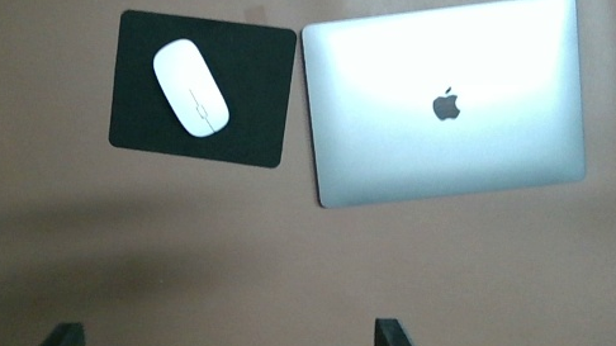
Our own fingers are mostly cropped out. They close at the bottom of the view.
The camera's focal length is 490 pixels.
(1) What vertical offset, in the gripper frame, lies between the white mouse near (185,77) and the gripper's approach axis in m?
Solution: 0.104 up
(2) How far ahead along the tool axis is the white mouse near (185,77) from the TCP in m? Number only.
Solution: 0.397
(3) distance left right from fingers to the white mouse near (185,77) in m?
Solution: 0.078 left
